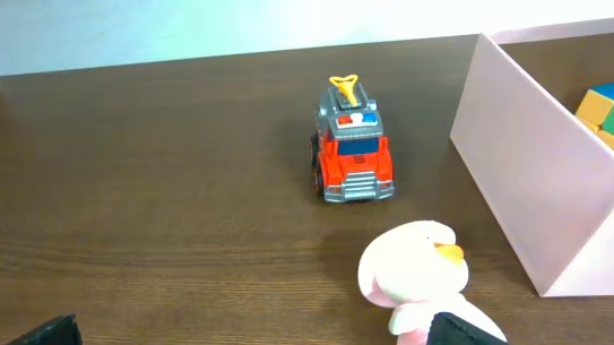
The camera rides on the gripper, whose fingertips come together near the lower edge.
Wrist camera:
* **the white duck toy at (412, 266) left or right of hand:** right
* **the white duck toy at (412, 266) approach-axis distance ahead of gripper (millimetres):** 106
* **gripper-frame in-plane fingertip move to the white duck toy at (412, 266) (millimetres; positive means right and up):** 91, -55
